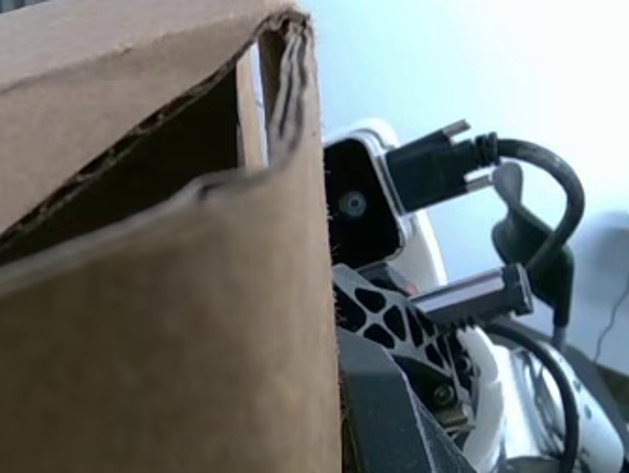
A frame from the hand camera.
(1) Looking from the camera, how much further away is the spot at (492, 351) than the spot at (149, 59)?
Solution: 21.4 cm
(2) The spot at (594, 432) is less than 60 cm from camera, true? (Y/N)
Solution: Y
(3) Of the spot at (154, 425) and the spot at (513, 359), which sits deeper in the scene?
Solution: The spot at (513, 359)
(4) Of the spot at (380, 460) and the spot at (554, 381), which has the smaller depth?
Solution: The spot at (380, 460)
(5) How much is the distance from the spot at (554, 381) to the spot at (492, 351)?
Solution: 3.7 cm
